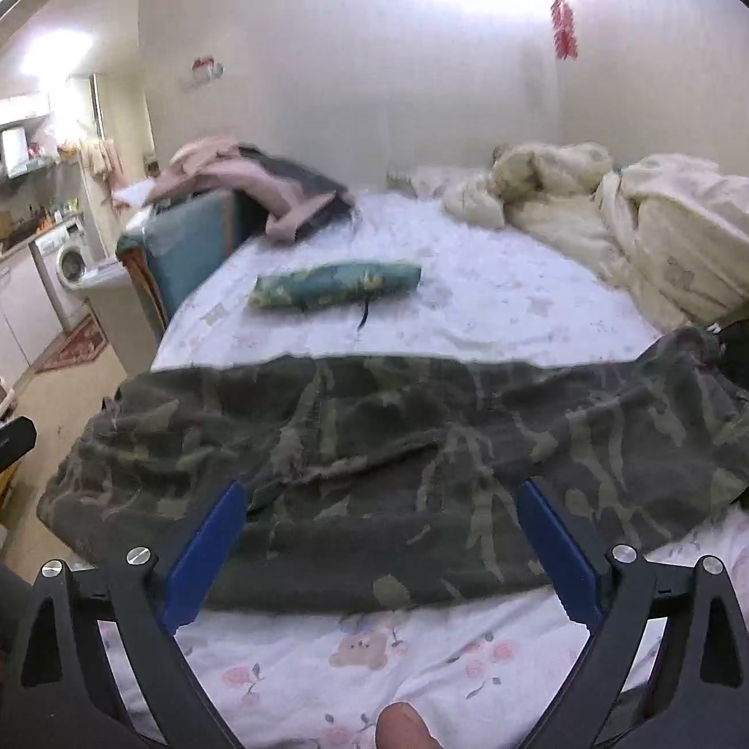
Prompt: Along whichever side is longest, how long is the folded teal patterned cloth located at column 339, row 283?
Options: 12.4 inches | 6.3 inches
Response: 12.4 inches

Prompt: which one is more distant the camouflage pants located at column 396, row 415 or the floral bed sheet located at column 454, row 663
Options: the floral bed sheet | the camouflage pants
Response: the camouflage pants

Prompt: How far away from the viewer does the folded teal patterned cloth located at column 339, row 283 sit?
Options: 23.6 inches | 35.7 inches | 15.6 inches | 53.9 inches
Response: 23.6 inches

